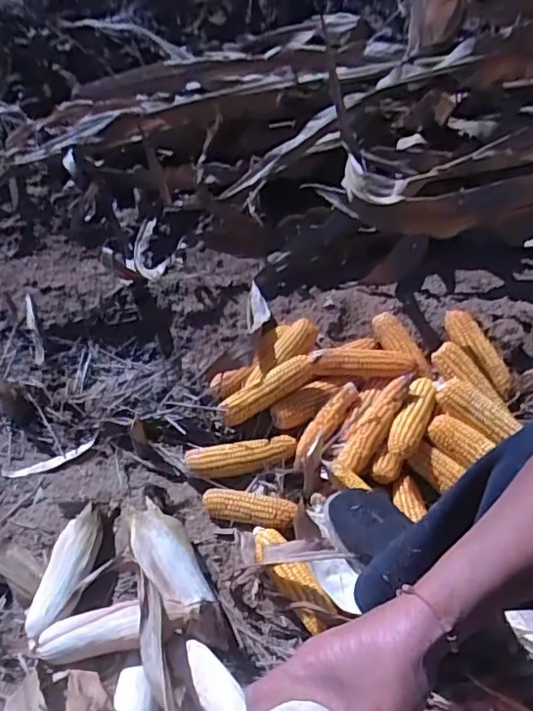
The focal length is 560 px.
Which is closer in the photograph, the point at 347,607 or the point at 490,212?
the point at 347,607

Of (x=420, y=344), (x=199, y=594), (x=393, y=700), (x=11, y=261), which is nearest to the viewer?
(x=393, y=700)

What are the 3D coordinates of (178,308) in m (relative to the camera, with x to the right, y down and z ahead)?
(-0.175, -0.084, 1.118)

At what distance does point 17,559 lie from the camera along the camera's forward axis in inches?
31.43

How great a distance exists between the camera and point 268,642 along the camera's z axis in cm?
71.8

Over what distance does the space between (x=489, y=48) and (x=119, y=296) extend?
0.771 m

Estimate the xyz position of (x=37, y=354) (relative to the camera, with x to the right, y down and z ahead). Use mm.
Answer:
(-464, 3, 1120)

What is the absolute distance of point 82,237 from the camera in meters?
1.366

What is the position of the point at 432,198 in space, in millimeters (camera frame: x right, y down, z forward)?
(271, -248, 991)

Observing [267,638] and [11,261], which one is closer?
[267,638]

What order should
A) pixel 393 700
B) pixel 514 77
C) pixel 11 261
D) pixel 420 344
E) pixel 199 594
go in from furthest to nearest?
pixel 11 261 > pixel 514 77 > pixel 420 344 > pixel 199 594 > pixel 393 700

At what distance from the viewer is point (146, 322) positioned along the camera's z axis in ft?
3.690

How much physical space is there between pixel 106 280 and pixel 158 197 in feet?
0.866

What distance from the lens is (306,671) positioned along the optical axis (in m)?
0.303

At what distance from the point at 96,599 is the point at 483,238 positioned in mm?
923

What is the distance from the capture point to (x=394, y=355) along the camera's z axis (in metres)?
0.936

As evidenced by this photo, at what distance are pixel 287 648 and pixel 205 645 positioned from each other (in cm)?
11.6

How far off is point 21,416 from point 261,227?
59.4 cm

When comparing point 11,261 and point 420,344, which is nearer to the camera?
point 420,344

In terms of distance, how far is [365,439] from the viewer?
83.7cm

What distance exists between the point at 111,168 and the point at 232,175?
265 mm

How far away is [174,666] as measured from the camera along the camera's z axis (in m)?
0.652

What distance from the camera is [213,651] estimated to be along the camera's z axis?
67.2cm
